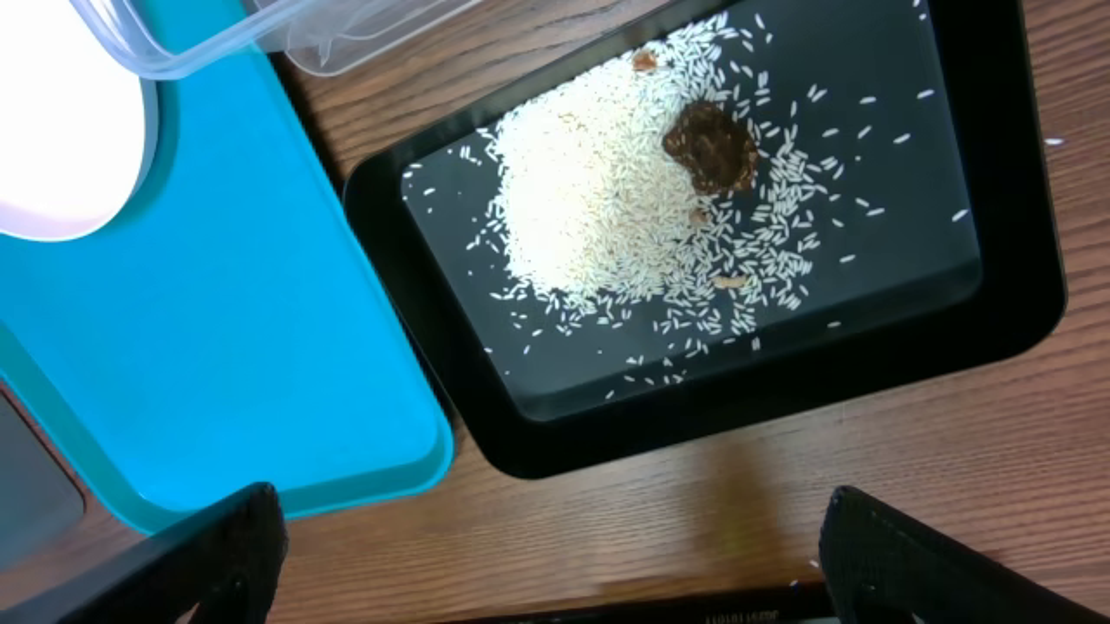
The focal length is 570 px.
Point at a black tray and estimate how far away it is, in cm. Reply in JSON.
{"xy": [942, 312], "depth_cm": 26.9}
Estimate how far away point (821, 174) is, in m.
0.254
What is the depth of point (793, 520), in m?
0.335
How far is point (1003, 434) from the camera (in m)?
0.290
